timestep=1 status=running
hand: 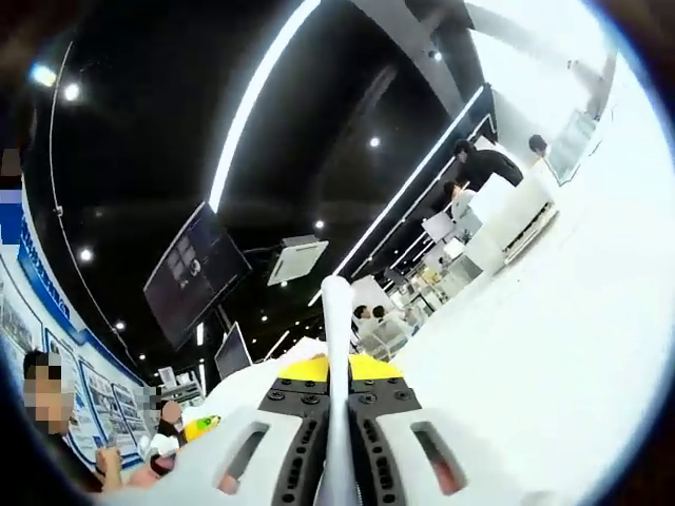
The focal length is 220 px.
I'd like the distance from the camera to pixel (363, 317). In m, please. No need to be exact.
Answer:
I'd estimate 3.4 m.
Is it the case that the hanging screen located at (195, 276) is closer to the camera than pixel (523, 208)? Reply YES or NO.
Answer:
NO
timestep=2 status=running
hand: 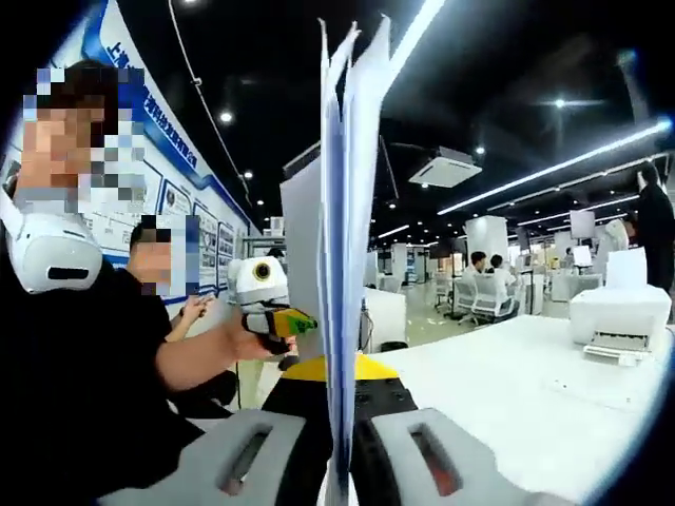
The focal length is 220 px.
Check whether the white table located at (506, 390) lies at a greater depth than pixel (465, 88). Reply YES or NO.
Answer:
NO
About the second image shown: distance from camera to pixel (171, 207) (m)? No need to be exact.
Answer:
1.8 m from the camera.
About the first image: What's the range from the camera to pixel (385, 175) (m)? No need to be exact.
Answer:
About 3.7 m from the camera.
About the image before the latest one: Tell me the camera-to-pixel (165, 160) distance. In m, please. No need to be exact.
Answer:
Close to 1.5 m.
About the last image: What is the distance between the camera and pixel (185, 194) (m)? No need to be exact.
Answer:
2.1 m.
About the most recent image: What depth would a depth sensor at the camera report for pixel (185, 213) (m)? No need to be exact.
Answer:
Estimated at 2.1 m.
